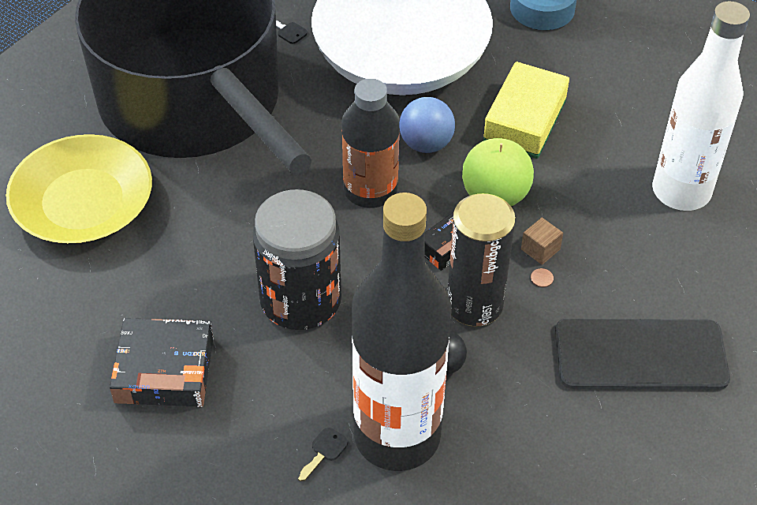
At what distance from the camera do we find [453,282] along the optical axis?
117.6cm

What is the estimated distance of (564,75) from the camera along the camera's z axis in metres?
1.418

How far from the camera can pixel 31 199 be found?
1.291 meters

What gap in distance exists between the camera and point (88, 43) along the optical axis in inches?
53.07

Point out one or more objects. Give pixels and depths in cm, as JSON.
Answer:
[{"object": "bottle", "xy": [400, 346], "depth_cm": 96.9}, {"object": "phone", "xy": [641, 353], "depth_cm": 118.3}]

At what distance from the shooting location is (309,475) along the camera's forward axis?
1.112m

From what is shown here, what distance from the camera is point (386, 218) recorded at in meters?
0.899

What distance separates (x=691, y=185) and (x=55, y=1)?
1654mm

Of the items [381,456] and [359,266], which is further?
[359,266]

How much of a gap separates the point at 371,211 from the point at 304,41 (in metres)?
0.258

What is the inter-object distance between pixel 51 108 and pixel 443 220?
1.455ft

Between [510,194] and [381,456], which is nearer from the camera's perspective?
[381,456]

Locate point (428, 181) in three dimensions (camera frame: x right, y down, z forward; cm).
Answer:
(5.1, -7.1, 132.1)

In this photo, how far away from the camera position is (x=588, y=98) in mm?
1396

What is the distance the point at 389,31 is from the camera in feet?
4.770

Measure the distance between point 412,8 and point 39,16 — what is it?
4.247 ft

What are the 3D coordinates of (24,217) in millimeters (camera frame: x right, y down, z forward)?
(-344, -34, 1267)

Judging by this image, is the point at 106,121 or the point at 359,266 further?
the point at 106,121
